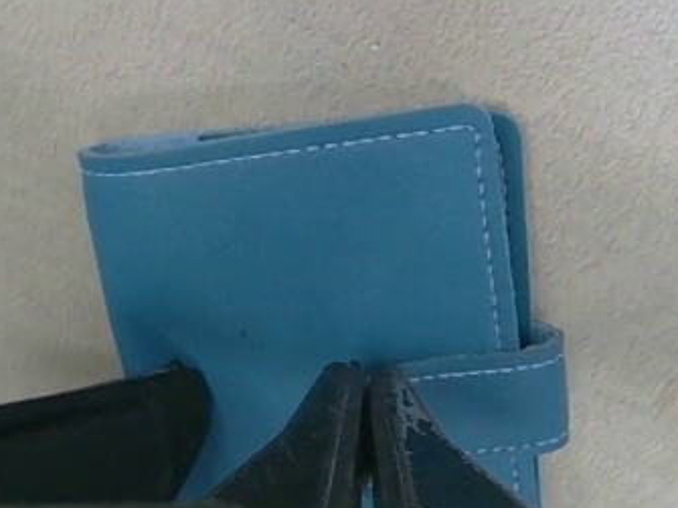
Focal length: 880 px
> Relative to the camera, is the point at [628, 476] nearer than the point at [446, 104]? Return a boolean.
False
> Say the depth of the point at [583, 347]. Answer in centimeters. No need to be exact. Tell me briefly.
The range from the camera to the point at [583, 347] is 17 cm.
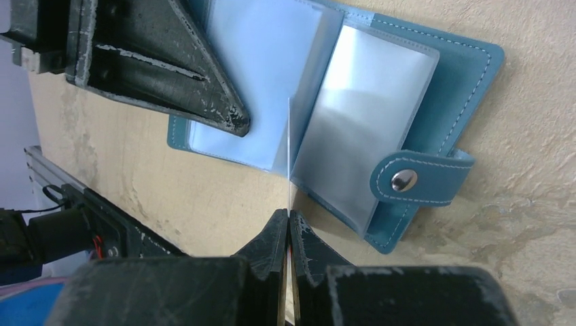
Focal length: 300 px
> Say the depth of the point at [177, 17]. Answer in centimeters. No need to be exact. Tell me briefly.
The range from the camera to the point at [177, 17] is 14 cm.
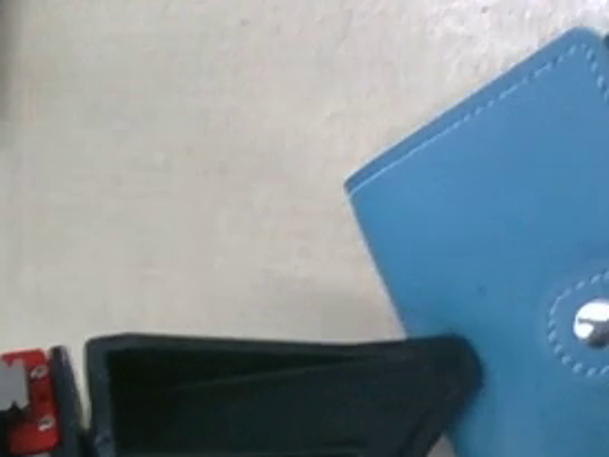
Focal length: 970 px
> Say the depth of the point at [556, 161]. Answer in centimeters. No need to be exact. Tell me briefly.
The range from the camera to the point at [556, 161] is 19 cm.
